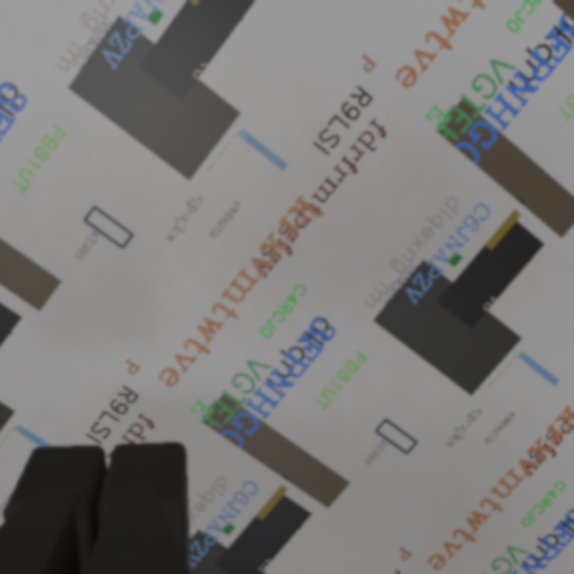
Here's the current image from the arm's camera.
Is the sheet of paper at (219, 283) beyond where the jaws end up after a 10 centimeters advance along their pointing direction?
a. Yes b. No

b. No

Relative to my gripper, is the sheet of paper at (219, 283) on the left or the right?
a. right b. left

a. right

Shift the hand to face the surface at (55, 58): how much over and up or down?
a. left: 1.3 centimeters and down: 6.3 centimeters b. left: 1.3 centimeters and up: 6.3 centimeters

b. left: 1.3 centimeters and up: 6.3 centimeters

How much further along its pointing direction must the tool tip go to reach the level of the surface at (11, 450)?
a. 15.6 centimeters b. 8.2 centimeters c. 4.3 centimeters d. 29.8 centimeters

c. 4.3 centimeters

